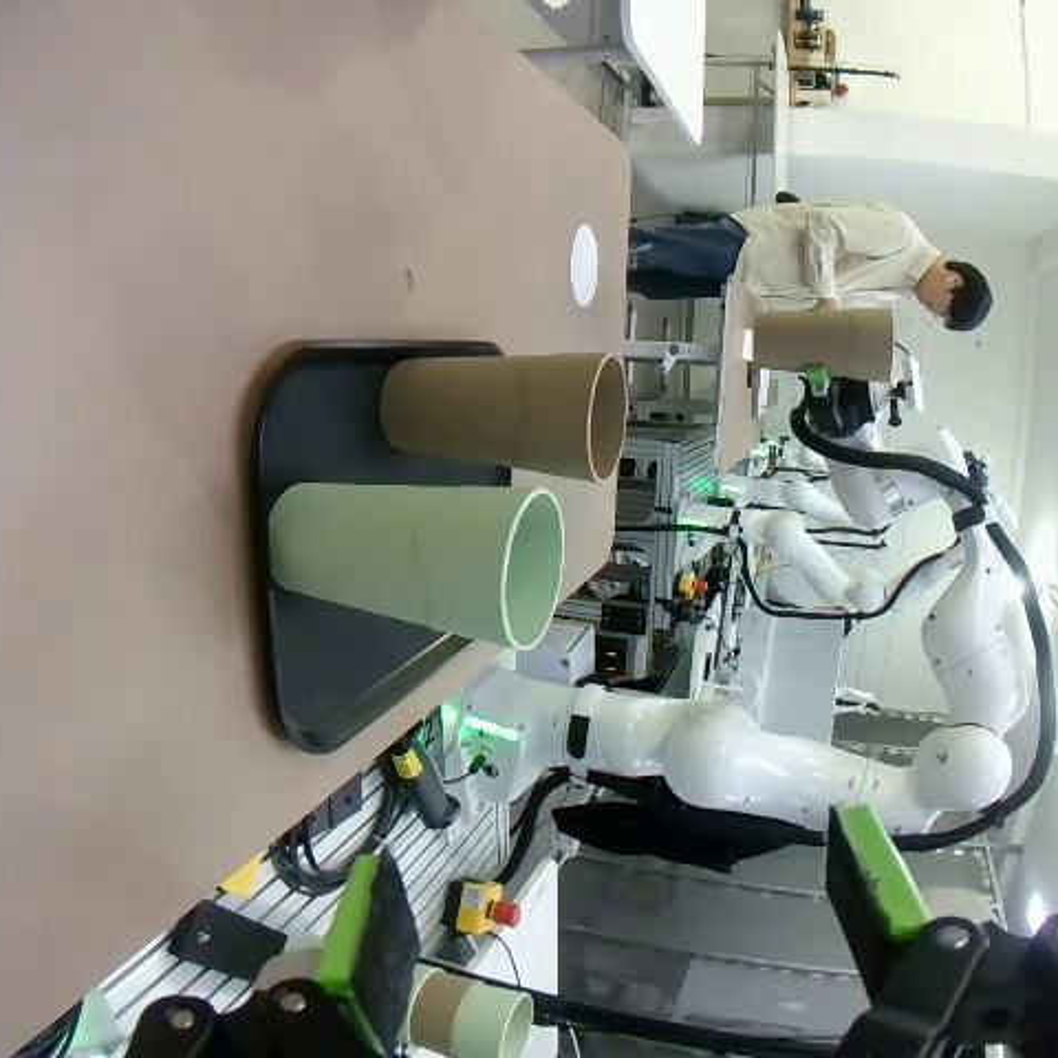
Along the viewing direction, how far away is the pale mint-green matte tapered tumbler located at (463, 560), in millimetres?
379mm.

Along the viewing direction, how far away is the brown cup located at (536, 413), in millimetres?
479mm.

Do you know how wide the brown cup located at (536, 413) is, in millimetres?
68mm.

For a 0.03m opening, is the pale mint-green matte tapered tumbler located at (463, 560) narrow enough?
No.

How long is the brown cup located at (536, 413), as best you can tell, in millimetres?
167mm.

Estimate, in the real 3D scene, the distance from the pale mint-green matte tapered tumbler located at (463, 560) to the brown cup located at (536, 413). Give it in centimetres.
13.6cm.

